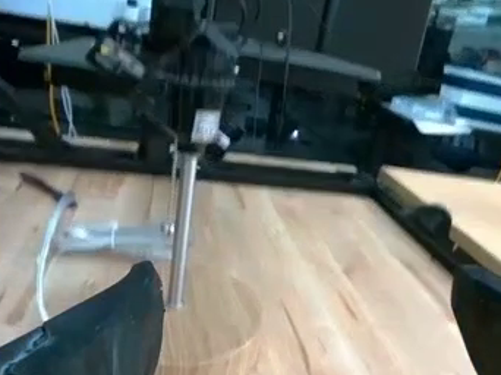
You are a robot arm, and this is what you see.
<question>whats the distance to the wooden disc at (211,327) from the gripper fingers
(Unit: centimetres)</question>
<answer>About 25.3 centimetres</answer>
